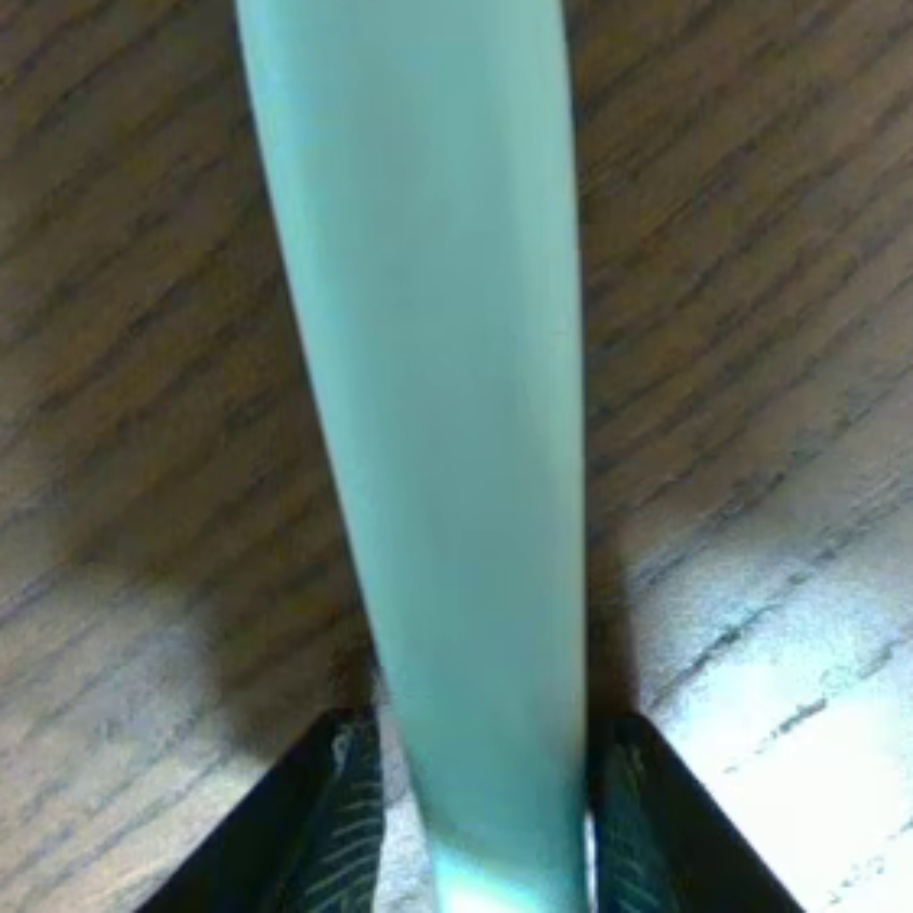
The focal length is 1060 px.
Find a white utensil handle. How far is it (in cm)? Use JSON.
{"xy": [401, 8], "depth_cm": 7.0}
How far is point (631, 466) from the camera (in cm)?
8.7
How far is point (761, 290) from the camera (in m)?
0.08
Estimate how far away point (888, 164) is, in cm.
7.9
